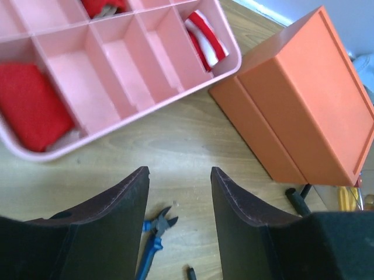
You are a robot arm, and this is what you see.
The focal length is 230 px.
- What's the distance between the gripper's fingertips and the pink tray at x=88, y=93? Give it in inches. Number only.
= 8.6
